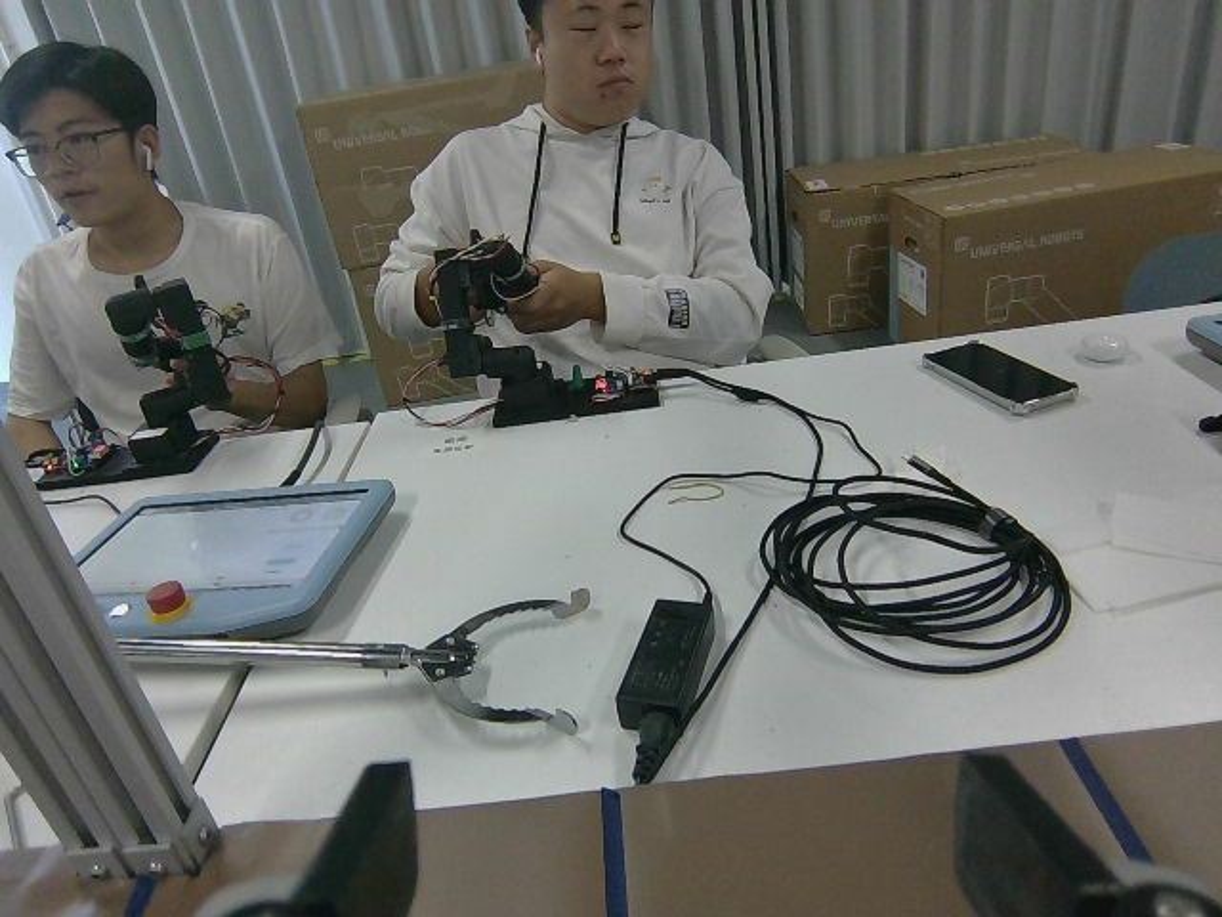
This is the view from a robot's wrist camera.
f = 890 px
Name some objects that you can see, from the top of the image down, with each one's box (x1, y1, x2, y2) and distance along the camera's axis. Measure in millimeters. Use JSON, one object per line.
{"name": "cardboard box", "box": [298, 63, 542, 269], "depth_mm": 2603}
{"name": "eyeglasses", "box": [4, 126, 126, 178], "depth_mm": 1162}
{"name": "cardboard box", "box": [785, 136, 1081, 334], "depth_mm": 2806}
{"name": "cardboard box", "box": [890, 145, 1222, 340], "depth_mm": 2453}
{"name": "small clear plastic object", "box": [1081, 332, 1128, 363], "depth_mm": 982}
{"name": "smartphone", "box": [922, 340, 1079, 415], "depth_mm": 972}
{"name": "coiled black cable", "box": [760, 458, 1071, 674], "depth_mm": 655}
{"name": "teach pendant tablet", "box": [76, 480, 393, 638], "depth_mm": 794}
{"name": "metal reacher grabber", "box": [118, 588, 590, 734], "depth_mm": 660}
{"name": "black power adapter", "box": [617, 596, 714, 783], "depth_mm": 597}

